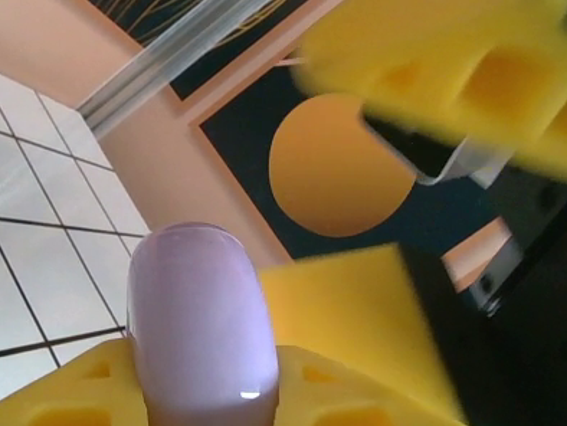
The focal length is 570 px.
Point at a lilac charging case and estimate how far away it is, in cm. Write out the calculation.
Pixel: (193, 325)
Edge pixels: (138, 377), (278, 360)
Apparent size = √((278 - 138)² + (377 - 360)²) = 141 px
Actual size ≈ 1.9 cm
Distance from the camera = focal length · actual size / apparent size = 570 · 1.9 / 141 = 7.7 cm
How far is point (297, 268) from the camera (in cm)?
15.1
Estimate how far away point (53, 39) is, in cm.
64.7
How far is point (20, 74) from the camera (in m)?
0.662
